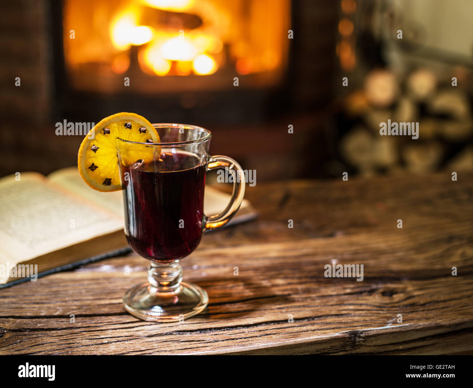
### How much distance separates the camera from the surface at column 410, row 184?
Close to 856 millimeters.

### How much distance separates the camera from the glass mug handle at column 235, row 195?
Close to 593 millimeters.

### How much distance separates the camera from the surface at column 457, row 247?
Close to 682 millimeters.

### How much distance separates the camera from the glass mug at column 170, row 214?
Close to 563 millimeters.

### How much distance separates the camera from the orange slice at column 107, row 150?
Close to 564 millimeters.

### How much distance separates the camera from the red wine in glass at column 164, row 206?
Close to 561 millimeters.

